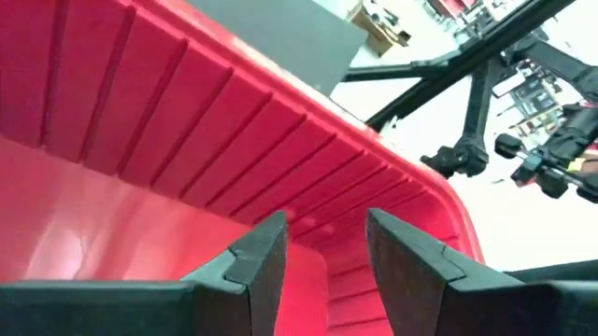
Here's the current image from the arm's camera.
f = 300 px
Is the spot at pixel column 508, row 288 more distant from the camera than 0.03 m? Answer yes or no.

Yes.

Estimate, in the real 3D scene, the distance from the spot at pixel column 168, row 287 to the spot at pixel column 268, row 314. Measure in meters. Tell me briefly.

0.045 m

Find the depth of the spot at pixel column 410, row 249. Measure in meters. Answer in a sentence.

That's 0.072 m.

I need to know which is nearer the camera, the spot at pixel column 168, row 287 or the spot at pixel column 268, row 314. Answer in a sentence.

The nearer one is the spot at pixel column 168, row 287.

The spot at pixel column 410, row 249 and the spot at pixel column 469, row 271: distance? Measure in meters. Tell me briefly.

About 0.014 m, straight-line.

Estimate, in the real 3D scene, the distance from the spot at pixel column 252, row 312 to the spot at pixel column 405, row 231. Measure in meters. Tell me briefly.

0.046 m or so.

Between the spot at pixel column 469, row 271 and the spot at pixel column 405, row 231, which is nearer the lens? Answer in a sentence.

The spot at pixel column 469, row 271 sits closer.

